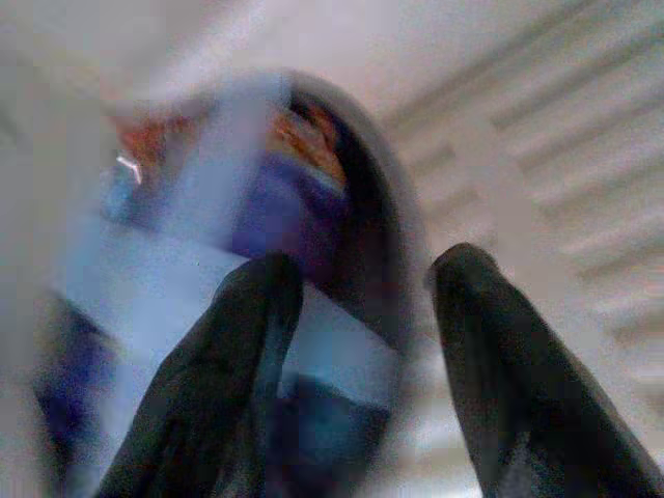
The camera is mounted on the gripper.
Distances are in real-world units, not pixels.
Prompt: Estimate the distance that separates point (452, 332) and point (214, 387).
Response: 1.9 inches

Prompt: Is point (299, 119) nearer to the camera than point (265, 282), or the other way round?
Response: Point (265, 282)

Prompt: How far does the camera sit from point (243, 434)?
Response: 2.4 inches

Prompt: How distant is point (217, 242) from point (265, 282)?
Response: 2.0 inches

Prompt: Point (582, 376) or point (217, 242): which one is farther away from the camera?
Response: Point (217, 242)

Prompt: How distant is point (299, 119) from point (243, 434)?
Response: 4.1 inches

